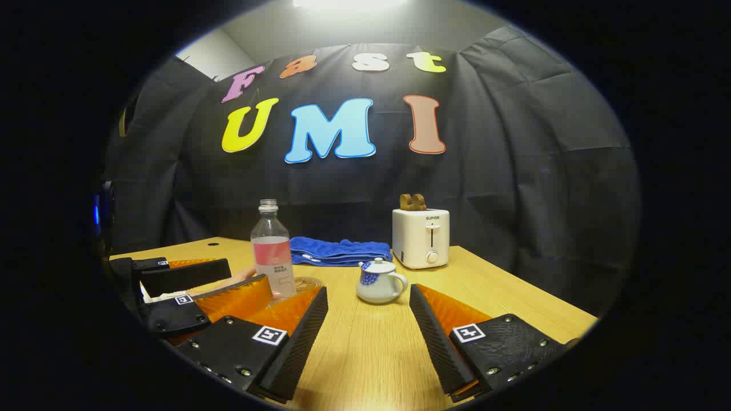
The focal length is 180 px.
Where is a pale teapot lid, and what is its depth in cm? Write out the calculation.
Location: (377, 266)
Edge pixels: (360, 265), (395, 265)
Span in the image = 395 - 360 = 35 px
Physical span ~ 6.2 cm
Distance = focal length * physical span / span in the image = 180 * 6.2 / 35 = 31.9 cm
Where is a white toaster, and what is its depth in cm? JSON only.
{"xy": [420, 243], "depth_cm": 42.2}
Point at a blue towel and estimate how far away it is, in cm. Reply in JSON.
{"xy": [313, 252], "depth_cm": 52.0}
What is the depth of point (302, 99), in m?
0.642
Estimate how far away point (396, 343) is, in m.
0.173
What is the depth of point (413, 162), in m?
0.648
